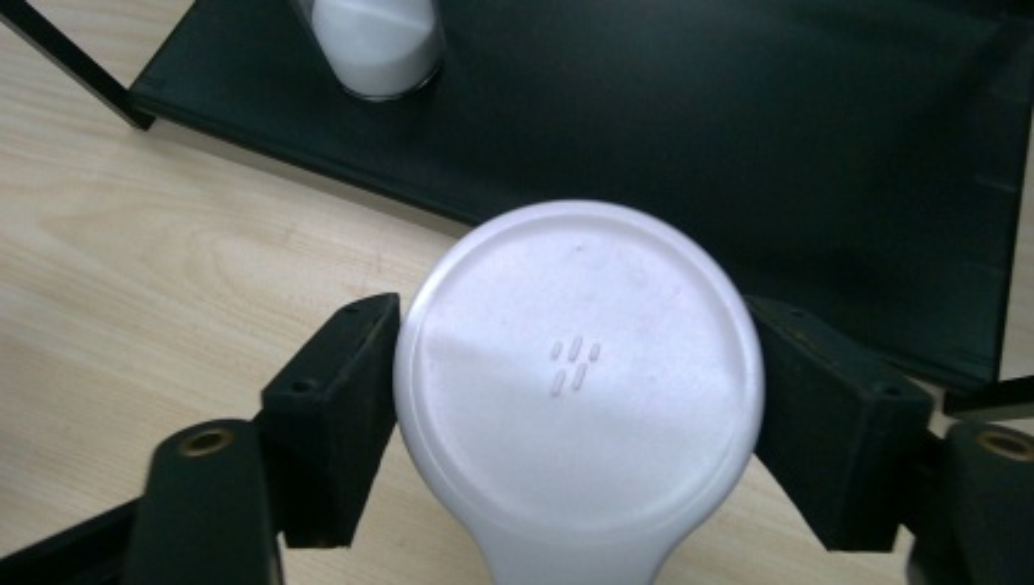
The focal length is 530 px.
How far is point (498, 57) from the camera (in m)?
0.253
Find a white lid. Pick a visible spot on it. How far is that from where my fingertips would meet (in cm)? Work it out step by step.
Where the fingertips would meet: at (557, 333), depth ≈ 11.2 cm
White lid: at (579, 396), depth ≈ 7.4 cm
Forward = object depth - fingertip depth = 7.4 - 11.2 = -3.8 cm
Right of the fingertips ≈ 0.0 cm
Down from the fingertips ≈ 0.6 cm
Straight-line distance = √(forward² + right² + down²) = √((-3.8)² + 0.0² + 0.6²) = 3.8 cm
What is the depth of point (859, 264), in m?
0.211
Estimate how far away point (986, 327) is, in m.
0.199
